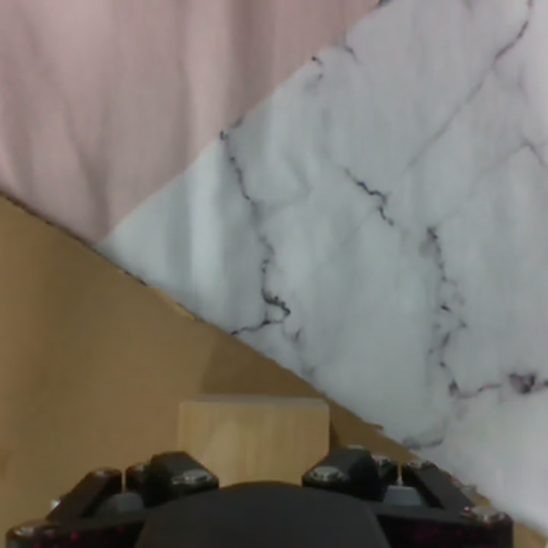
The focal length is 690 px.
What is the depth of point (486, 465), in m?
0.327
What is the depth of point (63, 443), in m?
0.325
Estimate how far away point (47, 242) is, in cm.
33.6
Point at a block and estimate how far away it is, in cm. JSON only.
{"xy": [256, 436], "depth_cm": 26.8}
